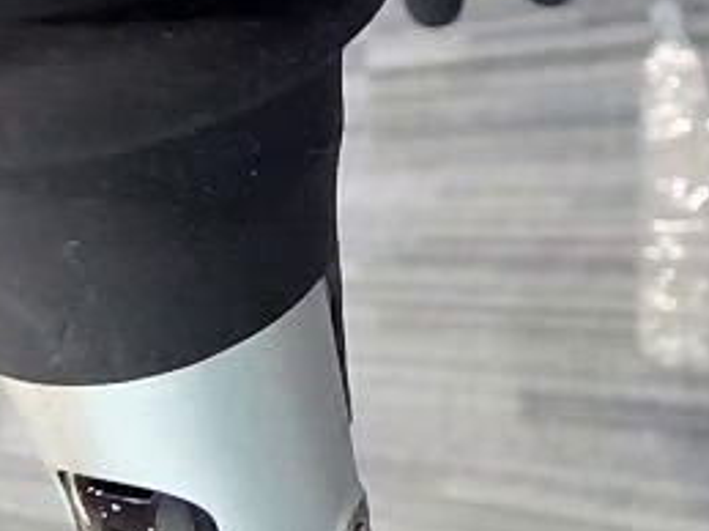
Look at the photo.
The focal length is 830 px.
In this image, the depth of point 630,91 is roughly 22 in.
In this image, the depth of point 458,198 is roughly 26 in.
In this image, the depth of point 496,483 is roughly 25 in.
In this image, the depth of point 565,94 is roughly 23 in.
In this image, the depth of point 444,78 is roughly 26 in.
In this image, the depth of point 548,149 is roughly 24 in.
